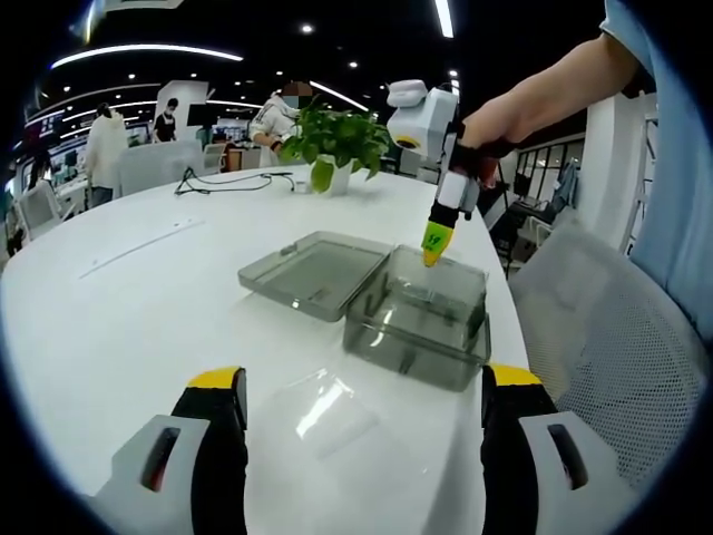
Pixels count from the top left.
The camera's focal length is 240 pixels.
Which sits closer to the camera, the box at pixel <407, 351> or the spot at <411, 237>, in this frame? The box at pixel <407, 351> sits closer.
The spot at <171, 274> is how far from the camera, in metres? Estimated at 0.228 m.
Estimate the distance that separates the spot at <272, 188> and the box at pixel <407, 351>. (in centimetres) About 71.1 cm, straight-line.
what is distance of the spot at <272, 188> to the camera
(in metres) Estimated at 0.707 m.
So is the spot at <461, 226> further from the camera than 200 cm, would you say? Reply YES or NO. NO.
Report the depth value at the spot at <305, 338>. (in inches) About 7.8 in from the camera.
